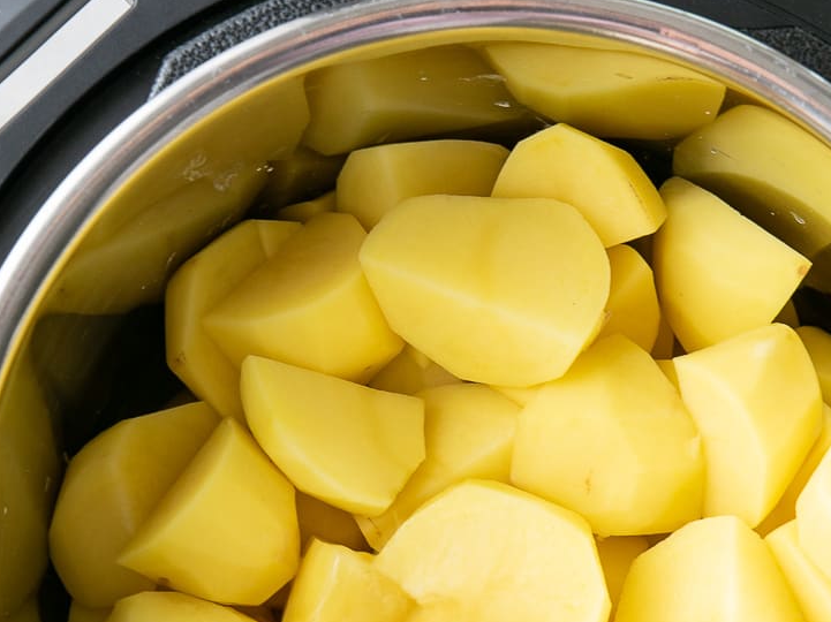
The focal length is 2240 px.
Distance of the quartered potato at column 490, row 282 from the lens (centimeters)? 50.6 cm.
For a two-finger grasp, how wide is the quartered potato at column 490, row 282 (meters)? 0.056 m.
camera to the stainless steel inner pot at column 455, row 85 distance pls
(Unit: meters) 0.512 m.
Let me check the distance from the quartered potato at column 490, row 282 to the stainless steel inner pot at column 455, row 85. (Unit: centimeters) 4.7 cm.
